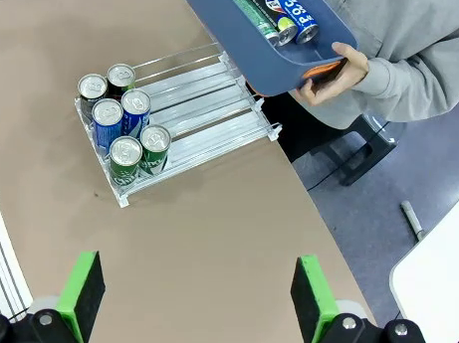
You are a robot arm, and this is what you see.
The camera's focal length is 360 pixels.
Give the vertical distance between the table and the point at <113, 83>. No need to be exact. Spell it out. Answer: Twelve centimetres
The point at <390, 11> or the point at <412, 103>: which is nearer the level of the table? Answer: The point at <412, 103>
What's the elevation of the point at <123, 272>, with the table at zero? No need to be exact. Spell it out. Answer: Zero centimetres
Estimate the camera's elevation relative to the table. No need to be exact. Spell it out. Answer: Sixty-seven centimetres
